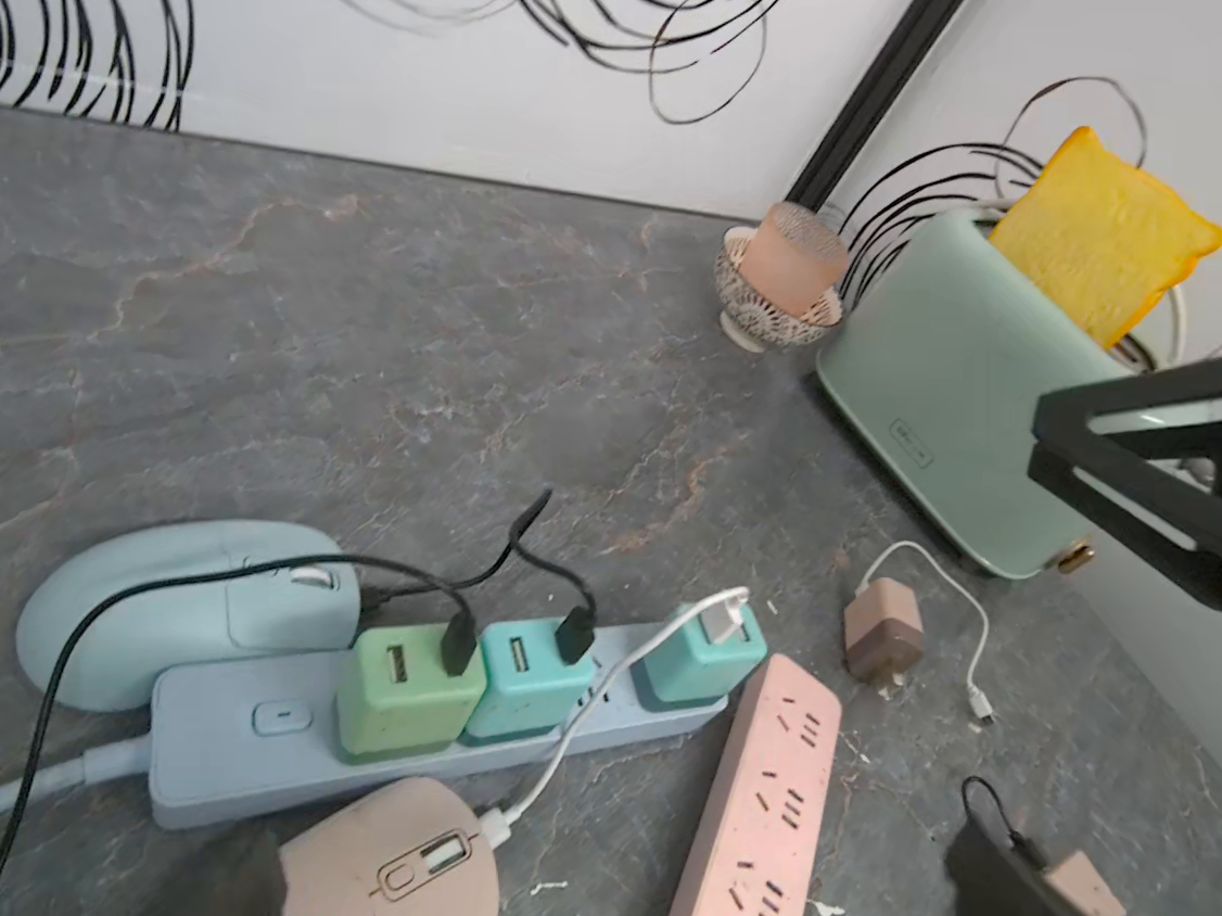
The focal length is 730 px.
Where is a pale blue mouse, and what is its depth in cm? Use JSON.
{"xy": [183, 606], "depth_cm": 25.3}
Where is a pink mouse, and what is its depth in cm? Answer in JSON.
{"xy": [386, 889], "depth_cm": 22.7}
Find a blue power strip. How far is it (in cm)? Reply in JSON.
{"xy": [251, 752], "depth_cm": 24.1}
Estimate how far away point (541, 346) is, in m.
0.49
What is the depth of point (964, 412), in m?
0.52
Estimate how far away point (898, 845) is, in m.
0.37
